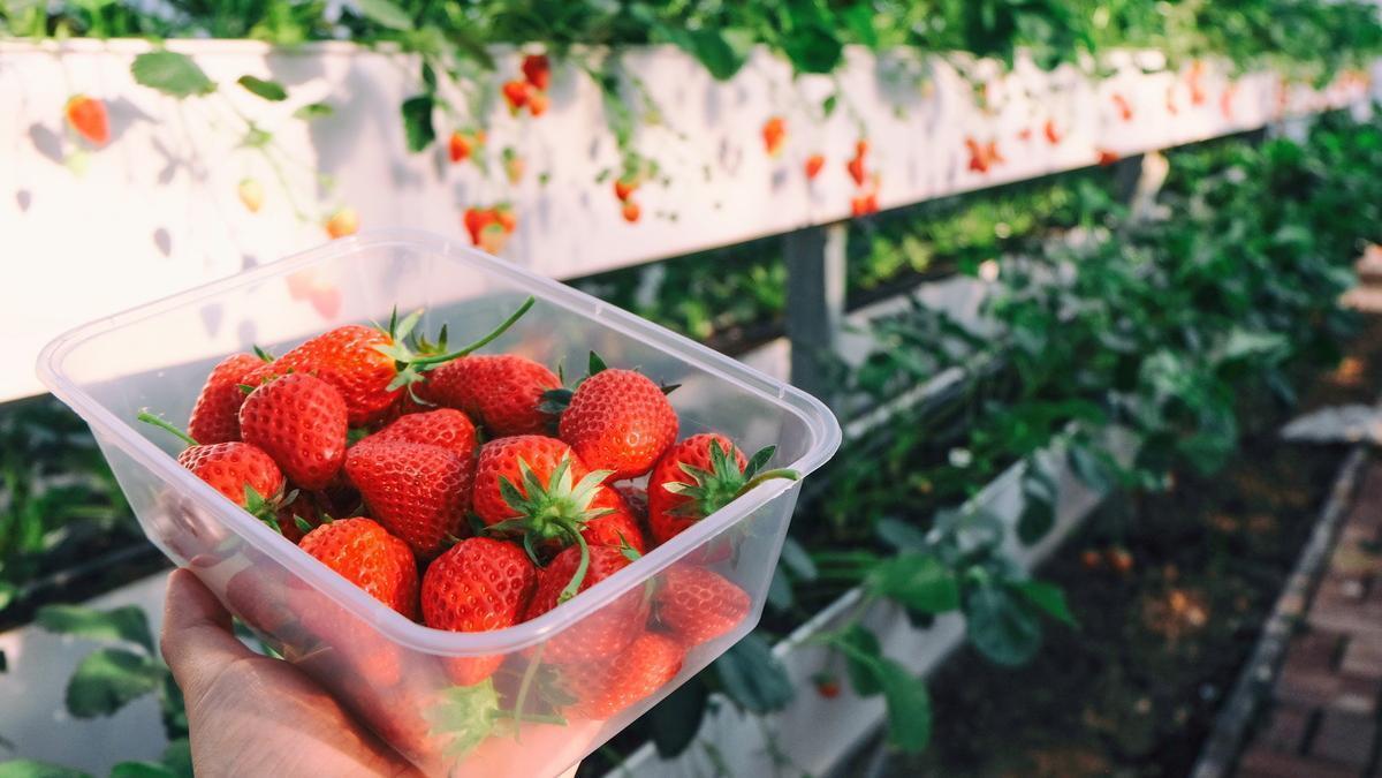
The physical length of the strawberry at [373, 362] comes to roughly 6.7 cm.
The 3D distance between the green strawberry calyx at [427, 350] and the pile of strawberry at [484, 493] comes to 6.0 cm.
